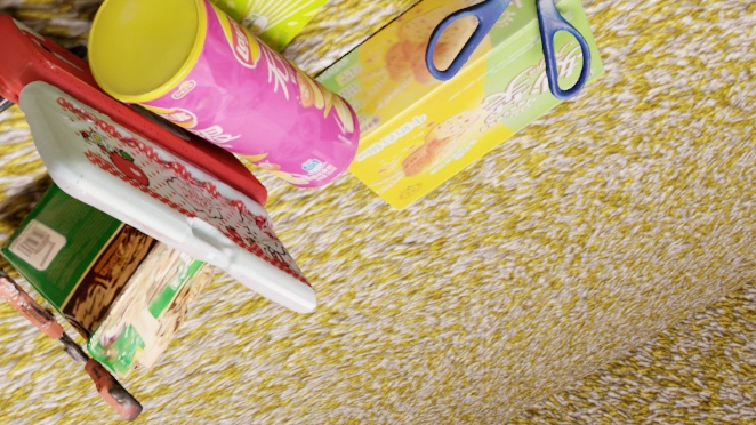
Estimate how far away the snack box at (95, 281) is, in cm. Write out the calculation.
Edge pixels: (18, 227), (178, 329)
Physical size ≈ 12.9 cm
Apparent size = √((178 - 18)² + (329 - 227)²) = 190 px
Focal length ≈ 1050 px
Depth = focal length · physical size / apparent size = 1050 · 12.9 / 190 = 71.3 cm
